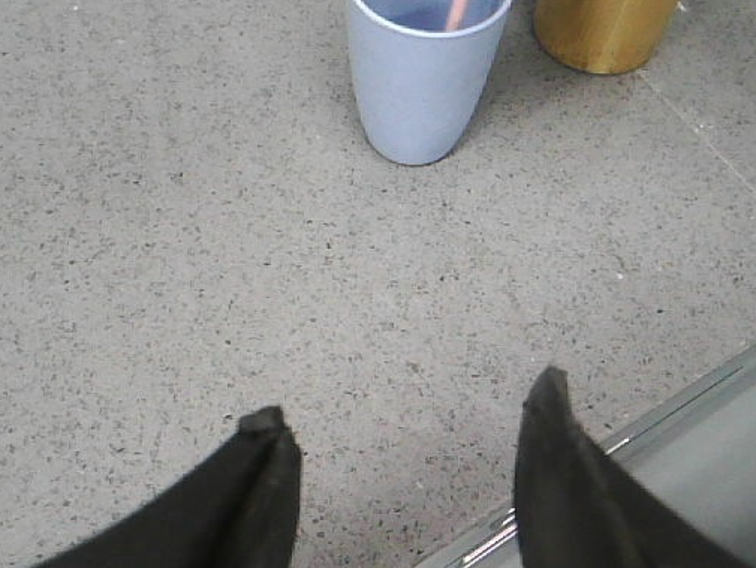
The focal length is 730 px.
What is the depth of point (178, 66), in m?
0.438
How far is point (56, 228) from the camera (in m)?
0.377
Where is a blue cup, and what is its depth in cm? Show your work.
Position in the image: (419, 74)
Endpoints: (351, 66), (490, 66)
Apparent size = 490 - 351 = 139 px
Actual size ≈ 6.8 cm
Depth = focal length × actual size / apparent size = 730 × 6.8 / 139 = 35.7 cm
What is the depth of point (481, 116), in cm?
44.0
